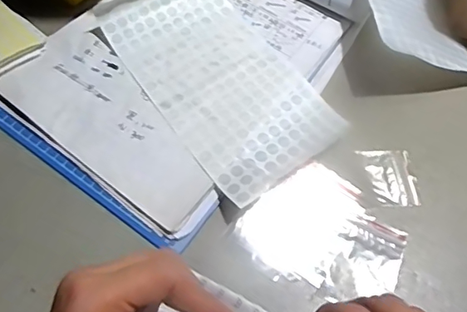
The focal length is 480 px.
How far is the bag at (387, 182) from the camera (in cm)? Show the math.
Edge pixels: (355, 151), (419, 205)
Real span ≈ 6.8 cm
Span in pixels = √((419 - 355)² + (205 - 151)²) = 84 px
Depth = focal length × real span / span in pixels = 480 × 6.8 / 84 = 38.9 cm
